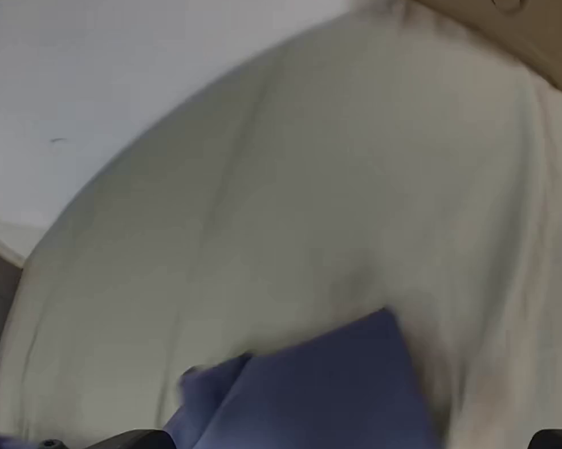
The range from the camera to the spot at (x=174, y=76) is 67.4 cm.
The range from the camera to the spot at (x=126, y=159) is 59.1 cm.
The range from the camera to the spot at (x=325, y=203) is 23.3 cm.
